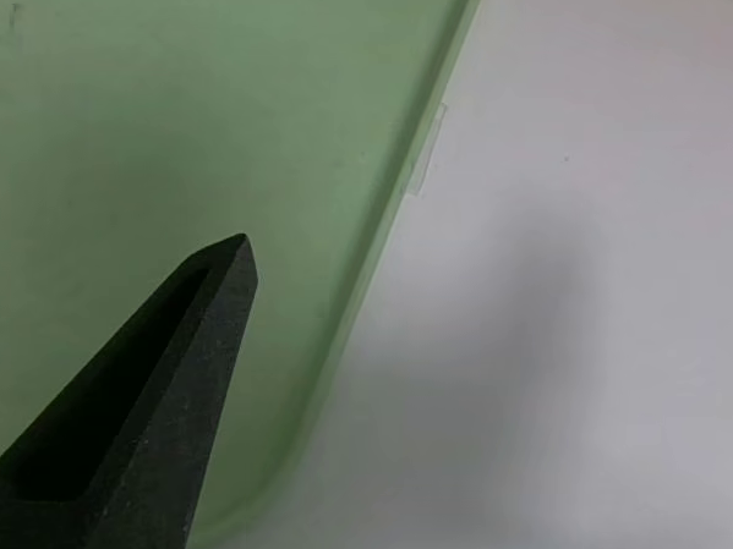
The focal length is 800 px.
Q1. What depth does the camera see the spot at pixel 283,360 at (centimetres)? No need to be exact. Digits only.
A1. 20

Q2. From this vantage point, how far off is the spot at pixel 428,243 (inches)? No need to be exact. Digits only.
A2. 8

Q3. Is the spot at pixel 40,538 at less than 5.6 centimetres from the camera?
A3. no

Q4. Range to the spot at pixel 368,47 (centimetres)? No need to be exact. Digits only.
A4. 23

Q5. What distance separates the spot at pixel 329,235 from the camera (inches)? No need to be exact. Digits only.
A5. 8

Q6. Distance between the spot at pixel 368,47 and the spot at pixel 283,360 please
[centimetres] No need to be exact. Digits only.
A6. 9

